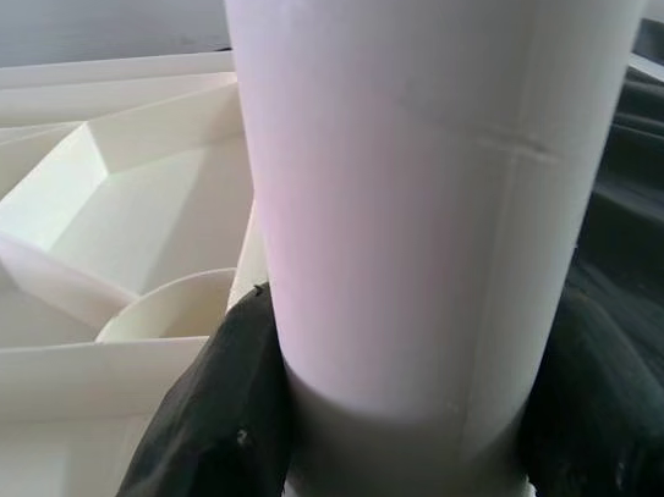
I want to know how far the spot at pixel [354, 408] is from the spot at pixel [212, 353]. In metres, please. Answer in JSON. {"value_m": 0.021}
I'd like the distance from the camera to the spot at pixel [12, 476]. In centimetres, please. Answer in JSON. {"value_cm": 17.8}
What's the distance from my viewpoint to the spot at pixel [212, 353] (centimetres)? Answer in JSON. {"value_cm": 6.7}
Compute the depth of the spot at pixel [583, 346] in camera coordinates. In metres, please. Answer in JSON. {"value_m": 0.061}
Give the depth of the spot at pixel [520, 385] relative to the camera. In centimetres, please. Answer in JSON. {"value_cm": 6.0}
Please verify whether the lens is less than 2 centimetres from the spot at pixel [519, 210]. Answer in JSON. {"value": false}
